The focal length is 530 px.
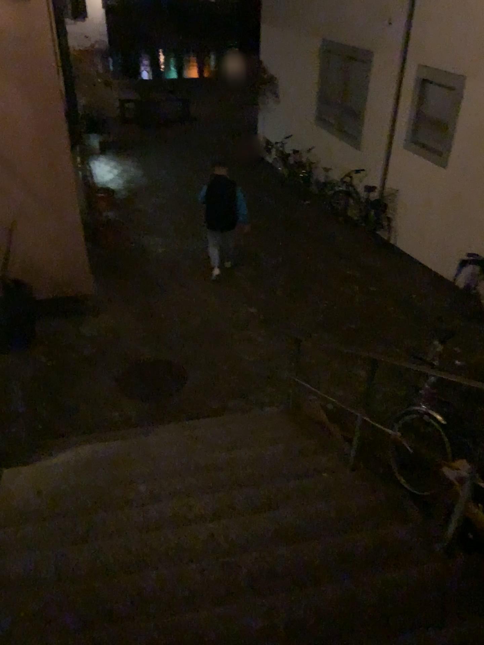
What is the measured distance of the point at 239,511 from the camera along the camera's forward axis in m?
2.95

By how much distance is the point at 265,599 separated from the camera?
2.10 meters

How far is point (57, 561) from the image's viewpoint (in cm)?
253

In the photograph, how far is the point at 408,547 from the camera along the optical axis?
239cm

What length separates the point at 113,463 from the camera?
382 centimetres

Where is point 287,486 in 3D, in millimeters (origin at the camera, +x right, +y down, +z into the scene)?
(284, 1046, 3271)

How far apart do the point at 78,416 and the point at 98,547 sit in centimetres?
228

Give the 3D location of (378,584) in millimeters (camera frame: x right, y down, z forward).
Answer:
(539, 1058, 2100)

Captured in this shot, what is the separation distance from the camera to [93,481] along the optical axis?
353 cm

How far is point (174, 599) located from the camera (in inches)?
84.7

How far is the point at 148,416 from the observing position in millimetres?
4762

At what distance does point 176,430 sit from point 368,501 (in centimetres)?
198

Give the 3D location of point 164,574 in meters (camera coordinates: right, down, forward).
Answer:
(-0.33, 1.12, 2.31)

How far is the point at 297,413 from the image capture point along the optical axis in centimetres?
470

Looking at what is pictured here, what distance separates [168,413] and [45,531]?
1.99 metres

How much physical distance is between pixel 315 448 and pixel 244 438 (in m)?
0.56
